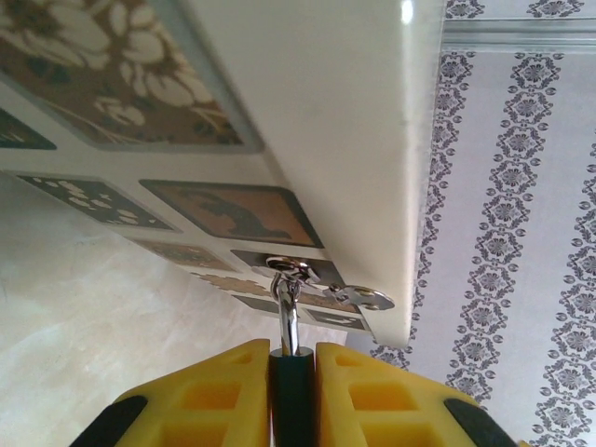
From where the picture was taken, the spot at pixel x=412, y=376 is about 7 cm away.
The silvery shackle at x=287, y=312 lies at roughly 9 cm from the camera.
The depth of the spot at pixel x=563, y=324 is 56 cm.
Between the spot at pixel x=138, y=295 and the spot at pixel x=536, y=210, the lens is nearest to the spot at pixel x=138, y=295.
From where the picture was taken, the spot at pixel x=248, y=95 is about 5 cm away.
